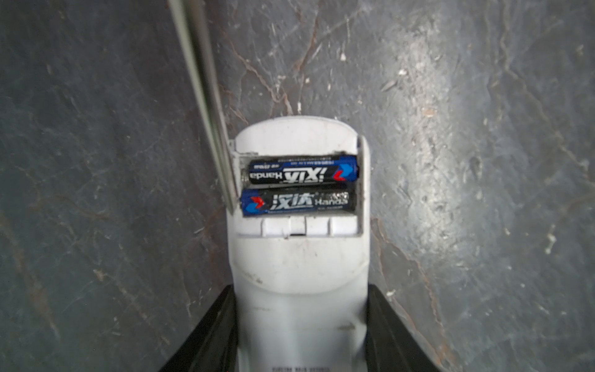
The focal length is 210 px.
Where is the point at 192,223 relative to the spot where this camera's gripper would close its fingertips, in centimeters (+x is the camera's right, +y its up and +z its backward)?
(-5.3, 3.1, -0.7)

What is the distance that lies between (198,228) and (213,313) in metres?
0.040

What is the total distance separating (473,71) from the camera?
3.36 inches

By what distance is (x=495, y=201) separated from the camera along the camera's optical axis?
0.090m

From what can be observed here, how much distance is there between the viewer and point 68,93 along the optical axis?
100 millimetres

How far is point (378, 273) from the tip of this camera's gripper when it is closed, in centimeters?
3.8

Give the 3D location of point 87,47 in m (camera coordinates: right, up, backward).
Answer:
(-0.100, 0.058, -0.097)

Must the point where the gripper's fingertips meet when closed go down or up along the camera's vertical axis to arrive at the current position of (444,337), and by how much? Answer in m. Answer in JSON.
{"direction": "down", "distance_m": 0.018}

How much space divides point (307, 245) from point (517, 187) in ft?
0.304

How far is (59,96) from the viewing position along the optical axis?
0.329ft

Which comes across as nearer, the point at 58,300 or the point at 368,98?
the point at 368,98

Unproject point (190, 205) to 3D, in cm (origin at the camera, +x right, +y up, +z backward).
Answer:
(-5.4, -1.1, -10.1)

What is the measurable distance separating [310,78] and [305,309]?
89mm

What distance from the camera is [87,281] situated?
0.109 m

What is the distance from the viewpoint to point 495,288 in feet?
0.307

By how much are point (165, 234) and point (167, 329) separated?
1.90 inches

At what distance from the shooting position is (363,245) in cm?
7.7

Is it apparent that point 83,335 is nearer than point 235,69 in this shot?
No

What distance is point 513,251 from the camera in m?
0.091

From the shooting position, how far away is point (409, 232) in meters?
0.094

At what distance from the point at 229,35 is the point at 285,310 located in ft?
0.365

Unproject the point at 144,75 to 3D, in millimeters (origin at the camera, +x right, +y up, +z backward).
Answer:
(-73, 45, -96)

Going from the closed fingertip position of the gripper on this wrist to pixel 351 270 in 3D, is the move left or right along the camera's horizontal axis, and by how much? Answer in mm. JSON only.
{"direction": "right", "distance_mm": 19}

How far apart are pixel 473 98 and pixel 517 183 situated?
3.9cm
